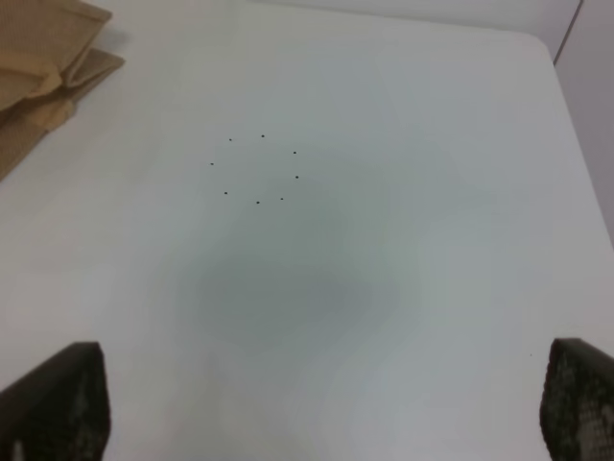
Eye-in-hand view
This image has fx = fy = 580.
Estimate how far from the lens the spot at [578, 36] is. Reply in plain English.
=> Roughly 698 millimetres from the viewpoint.
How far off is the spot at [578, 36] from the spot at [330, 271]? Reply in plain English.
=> 476 millimetres
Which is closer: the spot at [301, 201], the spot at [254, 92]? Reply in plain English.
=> The spot at [301, 201] is the nearer one.
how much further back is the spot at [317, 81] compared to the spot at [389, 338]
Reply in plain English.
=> Close to 204 millimetres.
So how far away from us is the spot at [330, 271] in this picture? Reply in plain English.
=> Depth: 450 millimetres.
